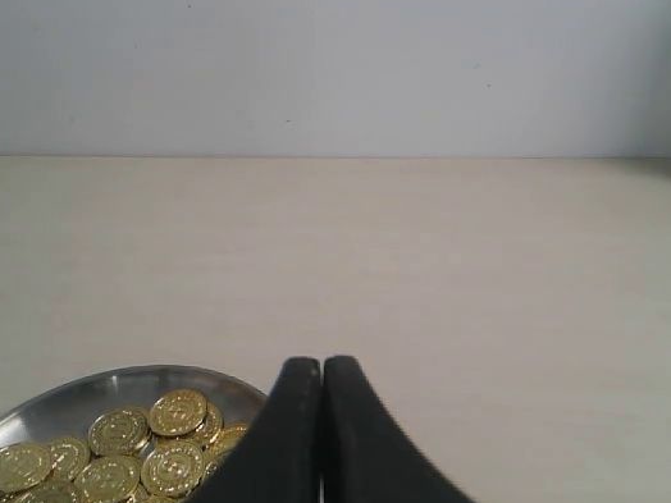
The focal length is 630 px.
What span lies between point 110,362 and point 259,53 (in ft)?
1.163

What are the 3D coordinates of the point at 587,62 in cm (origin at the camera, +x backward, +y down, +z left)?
(-62.0, -18.5, -24.4)

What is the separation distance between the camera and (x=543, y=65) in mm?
625

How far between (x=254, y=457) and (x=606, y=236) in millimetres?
532

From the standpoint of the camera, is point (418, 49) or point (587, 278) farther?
point (418, 49)

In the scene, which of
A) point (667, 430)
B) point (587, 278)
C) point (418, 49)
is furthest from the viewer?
point (418, 49)

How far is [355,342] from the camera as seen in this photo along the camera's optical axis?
44.0cm

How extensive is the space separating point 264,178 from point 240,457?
59.6 cm

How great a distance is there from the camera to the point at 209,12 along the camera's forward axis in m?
0.615

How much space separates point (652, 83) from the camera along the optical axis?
629 mm

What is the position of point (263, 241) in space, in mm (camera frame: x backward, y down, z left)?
(-555, -9, 64)

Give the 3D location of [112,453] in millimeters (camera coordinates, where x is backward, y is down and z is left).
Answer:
(-352, 112, 124)

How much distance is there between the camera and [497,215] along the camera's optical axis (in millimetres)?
588

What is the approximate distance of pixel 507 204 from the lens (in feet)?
1.991

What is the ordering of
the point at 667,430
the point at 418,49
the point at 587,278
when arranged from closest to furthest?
the point at 667,430 < the point at 587,278 < the point at 418,49

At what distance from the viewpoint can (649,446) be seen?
0.363 m

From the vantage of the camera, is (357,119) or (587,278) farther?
(357,119)

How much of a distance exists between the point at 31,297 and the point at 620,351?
43.1 cm

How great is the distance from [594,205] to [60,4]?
1.825 ft

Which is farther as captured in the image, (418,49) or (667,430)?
(418,49)

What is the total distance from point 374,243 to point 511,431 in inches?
8.67

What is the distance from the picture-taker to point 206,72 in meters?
0.650

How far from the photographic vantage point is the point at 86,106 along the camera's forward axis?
0.683m
